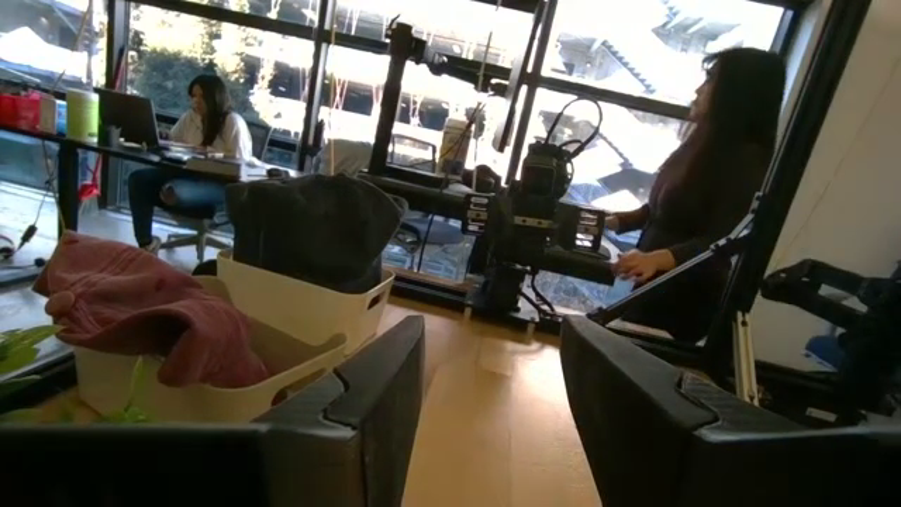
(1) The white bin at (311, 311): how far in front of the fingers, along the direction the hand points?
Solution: About 0.371 m.
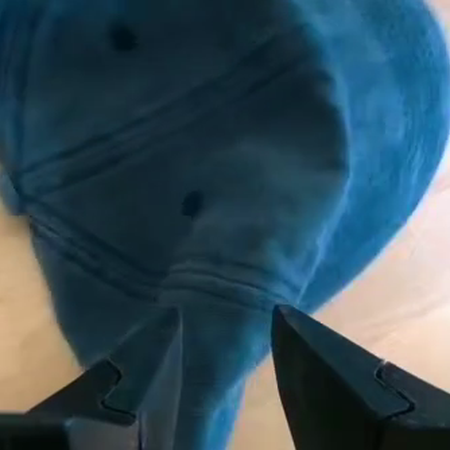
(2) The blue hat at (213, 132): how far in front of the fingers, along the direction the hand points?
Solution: About 0.063 m.
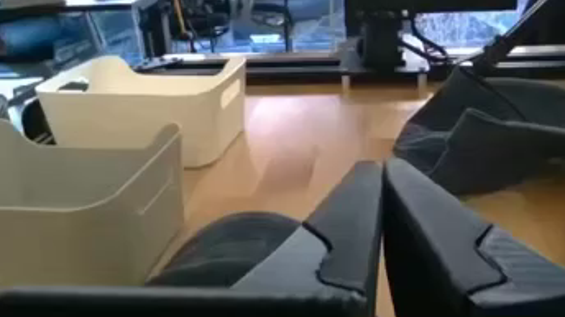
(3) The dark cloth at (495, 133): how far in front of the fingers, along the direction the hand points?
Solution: About 0.324 m.
